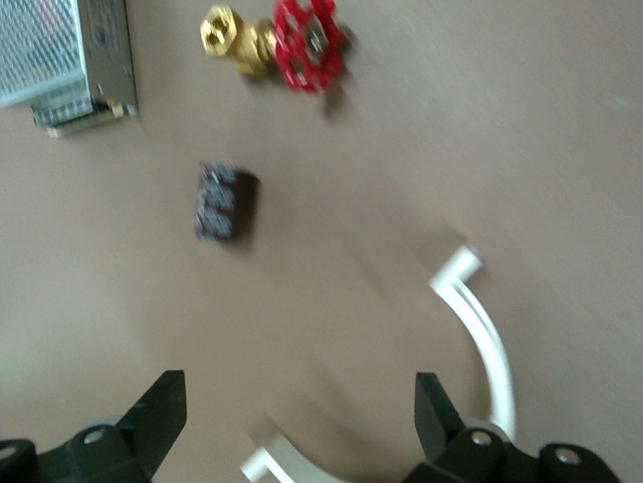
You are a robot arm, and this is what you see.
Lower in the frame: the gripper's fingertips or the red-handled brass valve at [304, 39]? the gripper's fingertips
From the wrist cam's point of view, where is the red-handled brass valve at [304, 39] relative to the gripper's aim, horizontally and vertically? right: 1 mm, up: 160 mm
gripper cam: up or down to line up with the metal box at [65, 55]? up
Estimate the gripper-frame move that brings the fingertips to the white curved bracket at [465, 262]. right: 77 mm, up: 53 mm, forward: 24 mm
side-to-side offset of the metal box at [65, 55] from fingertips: left: 167 mm
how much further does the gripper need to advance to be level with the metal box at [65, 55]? about 116 mm
